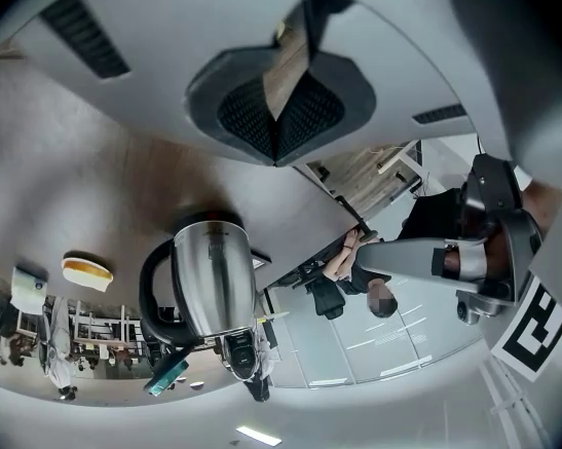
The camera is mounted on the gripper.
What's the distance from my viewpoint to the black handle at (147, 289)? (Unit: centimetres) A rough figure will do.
20 centimetres
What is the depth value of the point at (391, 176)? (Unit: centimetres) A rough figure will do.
170 centimetres
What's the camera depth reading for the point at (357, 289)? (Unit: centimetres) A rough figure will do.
122 centimetres
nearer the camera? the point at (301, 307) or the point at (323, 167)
The point at (323, 167)
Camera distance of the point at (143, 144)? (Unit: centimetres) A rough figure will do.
14 centimetres
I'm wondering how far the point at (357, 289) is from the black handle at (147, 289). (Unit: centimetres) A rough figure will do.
143 centimetres
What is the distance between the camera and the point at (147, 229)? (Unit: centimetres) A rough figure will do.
23 centimetres
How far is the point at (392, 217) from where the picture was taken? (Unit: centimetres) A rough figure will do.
217 centimetres
